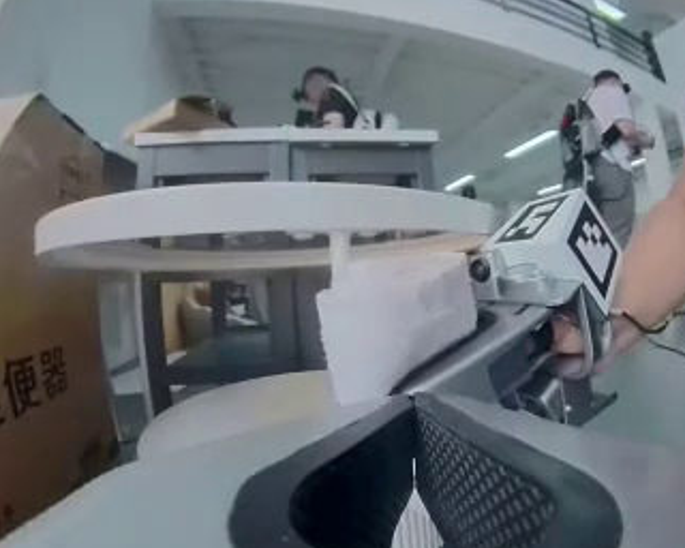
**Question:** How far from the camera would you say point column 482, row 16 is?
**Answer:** approx. 86.4 inches

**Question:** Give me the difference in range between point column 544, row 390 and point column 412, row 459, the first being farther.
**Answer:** approx. 3.0 inches

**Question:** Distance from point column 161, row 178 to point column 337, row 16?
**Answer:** approx. 90.8 inches

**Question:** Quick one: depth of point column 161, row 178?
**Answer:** approx. 31.2 inches

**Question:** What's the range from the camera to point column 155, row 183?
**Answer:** approx. 31.1 inches

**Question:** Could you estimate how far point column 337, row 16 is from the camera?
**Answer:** approx. 84.5 inches

